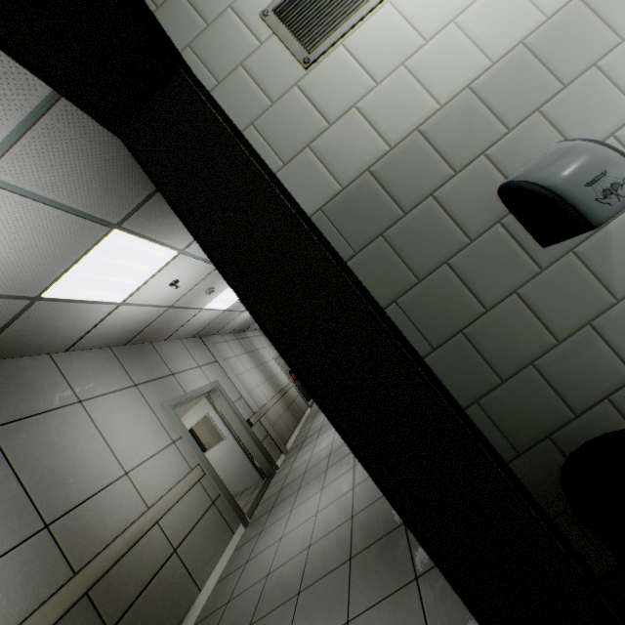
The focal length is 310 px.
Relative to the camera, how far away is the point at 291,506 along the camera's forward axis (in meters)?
4.06

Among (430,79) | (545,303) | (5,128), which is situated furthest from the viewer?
(5,128)

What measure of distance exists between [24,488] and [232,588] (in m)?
2.17

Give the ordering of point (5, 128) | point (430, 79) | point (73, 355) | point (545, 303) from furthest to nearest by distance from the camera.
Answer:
point (73, 355)
point (5, 128)
point (430, 79)
point (545, 303)

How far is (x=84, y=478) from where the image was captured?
316 centimetres

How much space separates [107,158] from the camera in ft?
7.02

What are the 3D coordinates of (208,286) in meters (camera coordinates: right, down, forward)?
(-1.69, -0.42, 5.09)

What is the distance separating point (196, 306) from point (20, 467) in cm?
313

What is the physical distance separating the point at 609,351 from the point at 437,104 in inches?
45.4

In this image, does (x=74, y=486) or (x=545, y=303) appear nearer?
(x=545, y=303)

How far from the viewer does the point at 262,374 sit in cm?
891

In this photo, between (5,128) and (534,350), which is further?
(5,128)

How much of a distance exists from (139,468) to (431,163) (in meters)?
4.33

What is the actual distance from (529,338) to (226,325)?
7321 millimetres

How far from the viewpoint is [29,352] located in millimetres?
3434

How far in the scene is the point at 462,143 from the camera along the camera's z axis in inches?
49.2

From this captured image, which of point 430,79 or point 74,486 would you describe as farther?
point 74,486

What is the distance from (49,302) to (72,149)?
170 centimetres

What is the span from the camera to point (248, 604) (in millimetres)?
2744

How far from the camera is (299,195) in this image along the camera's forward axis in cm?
135

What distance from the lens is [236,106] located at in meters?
1.40

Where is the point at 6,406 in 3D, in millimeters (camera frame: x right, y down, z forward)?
(-2937, 904, 2998)

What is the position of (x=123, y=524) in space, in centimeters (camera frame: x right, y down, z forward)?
(-192, 216, 318)
